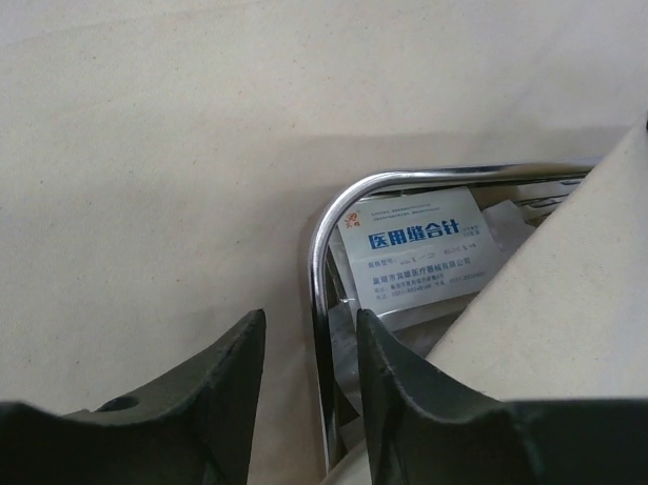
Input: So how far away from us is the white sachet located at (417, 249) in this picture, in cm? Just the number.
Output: 16.1
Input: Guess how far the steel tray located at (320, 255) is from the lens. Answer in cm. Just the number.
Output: 15.6
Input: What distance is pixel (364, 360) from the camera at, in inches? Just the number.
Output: 4.6
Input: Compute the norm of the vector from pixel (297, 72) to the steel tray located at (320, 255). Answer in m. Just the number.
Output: 0.074
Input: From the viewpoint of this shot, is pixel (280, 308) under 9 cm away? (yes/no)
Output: No.
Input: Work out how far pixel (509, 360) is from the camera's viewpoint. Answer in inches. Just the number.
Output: 5.0
